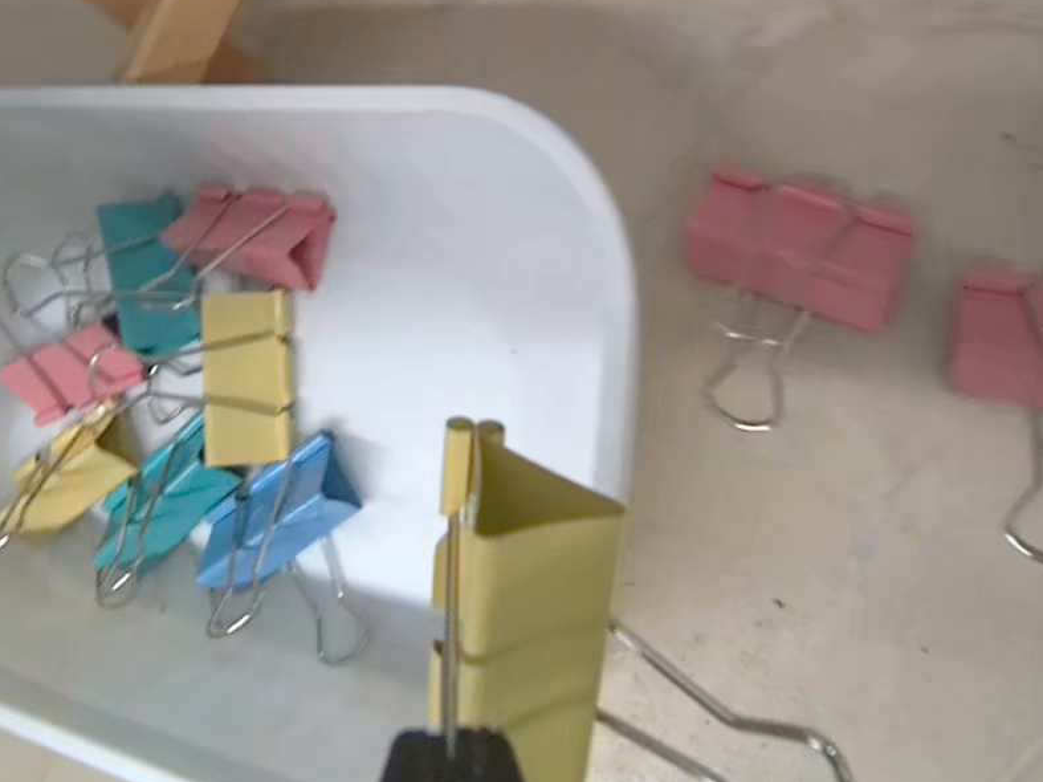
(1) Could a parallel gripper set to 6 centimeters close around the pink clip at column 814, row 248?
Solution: Yes
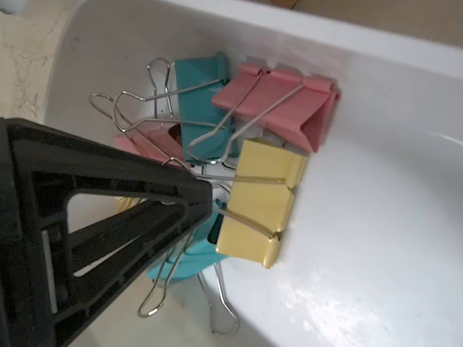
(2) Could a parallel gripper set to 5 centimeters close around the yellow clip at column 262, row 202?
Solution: Yes
